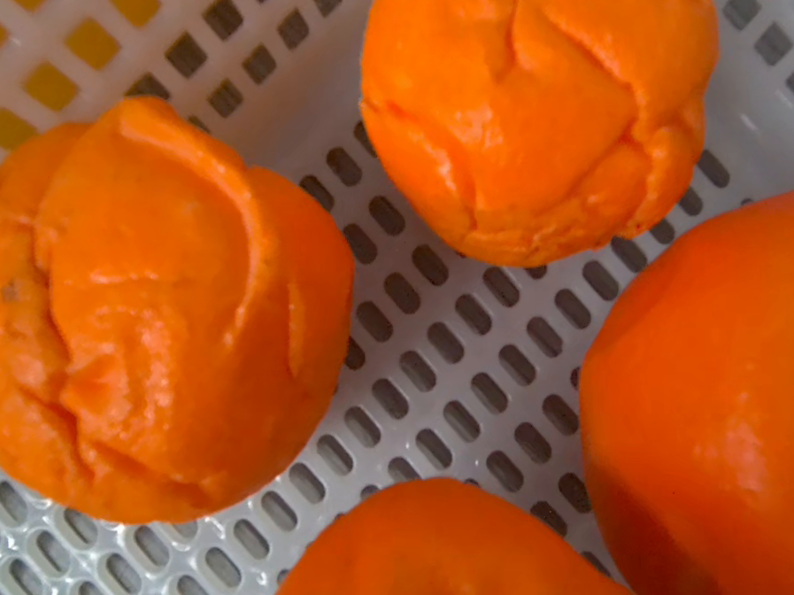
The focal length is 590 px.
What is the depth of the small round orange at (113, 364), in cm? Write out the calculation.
True size: about 5.9 cm
Opposite edges: (34, 489), (243, 162)
Apparent size = sqrt((243 - 34)^2 + (489 - 162)^2) = 388 px
Depth = focal length * true size / apparent size = 590 * 5.9 / 388 = 9.0 cm
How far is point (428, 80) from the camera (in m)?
0.096
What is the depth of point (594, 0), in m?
0.094
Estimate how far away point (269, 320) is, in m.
0.095
